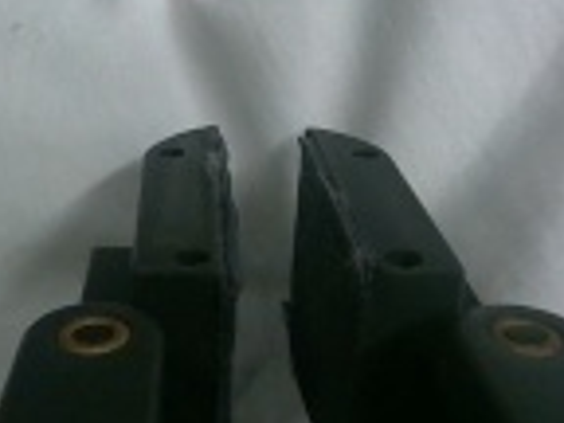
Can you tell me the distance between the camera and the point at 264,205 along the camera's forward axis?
121mm

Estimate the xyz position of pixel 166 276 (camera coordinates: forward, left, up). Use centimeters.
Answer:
(7.7, 1.1, -0.6)

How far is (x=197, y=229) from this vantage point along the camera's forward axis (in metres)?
0.08

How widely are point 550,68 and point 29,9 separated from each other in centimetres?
7.8

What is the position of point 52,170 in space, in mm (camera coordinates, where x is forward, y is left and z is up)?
(121, 33, 6)

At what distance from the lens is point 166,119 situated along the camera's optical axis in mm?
125

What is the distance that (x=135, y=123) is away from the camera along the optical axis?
4.91 inches

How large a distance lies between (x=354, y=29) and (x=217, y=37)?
0.02 m

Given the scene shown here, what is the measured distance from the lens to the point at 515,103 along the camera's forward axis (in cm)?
11.8

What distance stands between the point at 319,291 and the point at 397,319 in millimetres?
16

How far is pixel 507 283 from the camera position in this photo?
110 millimetres

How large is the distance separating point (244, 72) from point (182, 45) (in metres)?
0.01

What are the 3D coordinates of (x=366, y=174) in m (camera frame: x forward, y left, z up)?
(0.094, -0.009, 0.004)

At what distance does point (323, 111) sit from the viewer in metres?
0.12

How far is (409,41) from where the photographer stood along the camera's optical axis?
0.396 feet

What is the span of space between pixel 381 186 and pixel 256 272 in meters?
0.03

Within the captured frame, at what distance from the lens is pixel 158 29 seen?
130 millimetres
